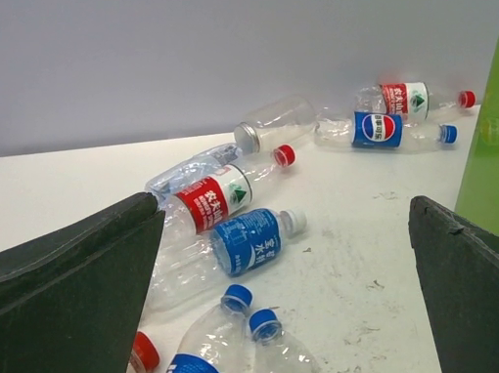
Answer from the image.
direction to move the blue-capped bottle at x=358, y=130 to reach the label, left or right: left
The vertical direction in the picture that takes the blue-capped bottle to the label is down.
